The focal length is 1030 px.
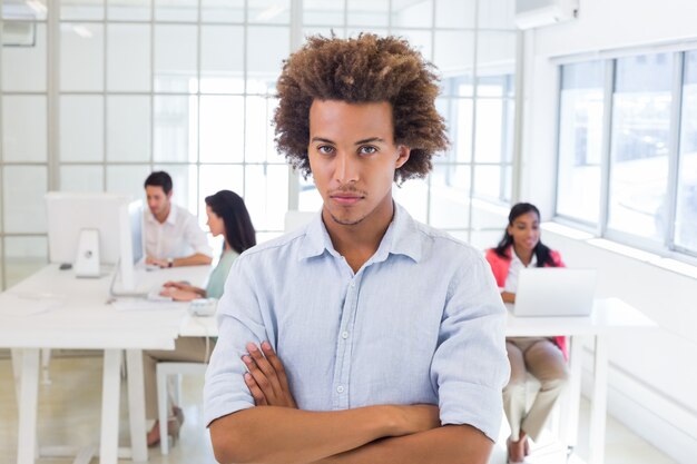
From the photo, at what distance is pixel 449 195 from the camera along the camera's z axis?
253 inches

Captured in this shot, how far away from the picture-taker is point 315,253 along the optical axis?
160 cm

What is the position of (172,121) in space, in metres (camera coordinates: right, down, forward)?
(-1.06, -0.66, 6.20)

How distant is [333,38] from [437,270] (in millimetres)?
404

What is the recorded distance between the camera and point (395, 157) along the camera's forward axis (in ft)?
5.27

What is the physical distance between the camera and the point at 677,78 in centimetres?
484

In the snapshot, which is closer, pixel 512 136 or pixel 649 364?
pixel 649 364

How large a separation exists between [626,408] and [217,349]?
12.6 feet

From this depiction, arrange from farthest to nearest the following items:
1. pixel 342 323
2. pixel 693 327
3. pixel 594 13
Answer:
pixel 594 13, pixel 693 327, pixel 342 323

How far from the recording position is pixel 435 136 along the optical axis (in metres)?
1.64

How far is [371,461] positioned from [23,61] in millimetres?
5095

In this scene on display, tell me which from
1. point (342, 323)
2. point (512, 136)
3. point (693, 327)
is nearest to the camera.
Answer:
point (342, 323)

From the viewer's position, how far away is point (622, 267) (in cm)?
510

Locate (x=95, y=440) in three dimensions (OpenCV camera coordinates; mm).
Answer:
(-1176, 967, 4785)

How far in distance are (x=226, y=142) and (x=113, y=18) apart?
3.24ft

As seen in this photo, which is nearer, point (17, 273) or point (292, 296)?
point (292, 296)

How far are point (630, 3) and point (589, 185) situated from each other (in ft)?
4.27

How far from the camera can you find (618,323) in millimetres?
4156

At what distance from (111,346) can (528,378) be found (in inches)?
71.1

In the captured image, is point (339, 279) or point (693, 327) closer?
point (339, 279)

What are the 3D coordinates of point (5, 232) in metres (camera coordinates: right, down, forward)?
(-2.06, 0.00, 6.19)

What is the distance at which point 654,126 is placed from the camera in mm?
5137

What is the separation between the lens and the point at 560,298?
4152 millimetres
